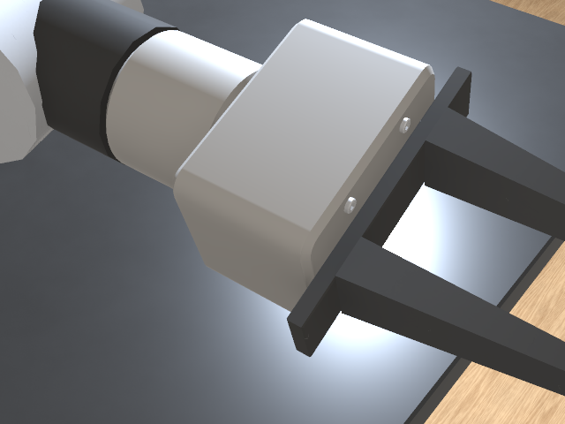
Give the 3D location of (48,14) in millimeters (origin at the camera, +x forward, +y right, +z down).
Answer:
(306, -86, -72)

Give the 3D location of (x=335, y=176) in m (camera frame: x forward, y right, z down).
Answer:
(0.248, 0.016, -0.011)

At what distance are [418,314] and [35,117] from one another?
159 mm

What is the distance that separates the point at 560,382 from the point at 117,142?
166mm

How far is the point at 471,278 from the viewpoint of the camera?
52.7 cm

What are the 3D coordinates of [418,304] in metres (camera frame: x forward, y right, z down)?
(0.242, 0.039, 0.027)

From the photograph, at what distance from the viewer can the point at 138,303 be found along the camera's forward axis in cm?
51.4

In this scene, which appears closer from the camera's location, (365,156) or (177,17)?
(365,156)

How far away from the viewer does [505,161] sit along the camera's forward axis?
0.264m

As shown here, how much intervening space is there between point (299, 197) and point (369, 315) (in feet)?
0.151

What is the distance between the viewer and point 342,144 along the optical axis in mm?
254

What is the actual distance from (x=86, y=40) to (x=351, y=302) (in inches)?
5.24

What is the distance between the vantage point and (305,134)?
258 millimetres

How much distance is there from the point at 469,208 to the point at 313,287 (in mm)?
347

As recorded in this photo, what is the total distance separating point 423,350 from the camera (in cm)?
48.6

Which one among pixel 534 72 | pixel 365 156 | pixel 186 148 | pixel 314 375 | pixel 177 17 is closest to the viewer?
pixel 365 156

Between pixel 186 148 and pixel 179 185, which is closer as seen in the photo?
pixel 179 185

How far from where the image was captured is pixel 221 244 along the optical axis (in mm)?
271

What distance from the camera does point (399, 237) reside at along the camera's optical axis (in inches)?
21.85

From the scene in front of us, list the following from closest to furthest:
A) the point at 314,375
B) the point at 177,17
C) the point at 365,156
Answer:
the point at 365,156 → the point at 314,375 → the point at 177,17

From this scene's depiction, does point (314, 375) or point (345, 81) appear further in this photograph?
point (314, 375)

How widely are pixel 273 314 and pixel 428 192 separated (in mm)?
156

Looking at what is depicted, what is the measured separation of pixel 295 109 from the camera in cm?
26.4
